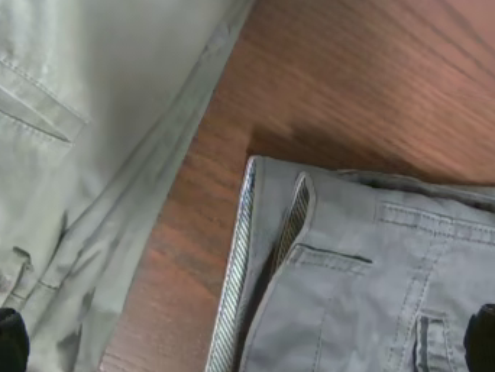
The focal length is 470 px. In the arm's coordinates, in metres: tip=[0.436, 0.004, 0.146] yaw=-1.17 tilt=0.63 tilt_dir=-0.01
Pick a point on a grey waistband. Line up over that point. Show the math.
Grey waistband: at (488, 235)
Going straight down, the gripper lands at: (164, 262)
Error right in the picture: about 0.192 m
Error up in the picture: about 0.013 m
Picture right, in the arm's axes = (cos(yaw), sin(yaw)) = (cos(-1.17), sin(-1.17)) = (0.390, -0.921)
Picture up, in the arm's axes = (-sin(yaw), cos(yaw)) = (0.921, 0.390)
Move = error right * picture right + error up * picture up = 0.192 * (0.390, -0.921) + 0.013 * (0.921, 0.390) = (0.087, -0.172) m
New position = tip + move = (0.436, 0.004) + (0.087, -0.172) = (0.523, -0.168) m
Length of the move = sqrt(0.087^2 + (-0.172)^2) = 0.193 m
Lined up before moving (within 0.02 m)? 0.193 >= 0.02, so no
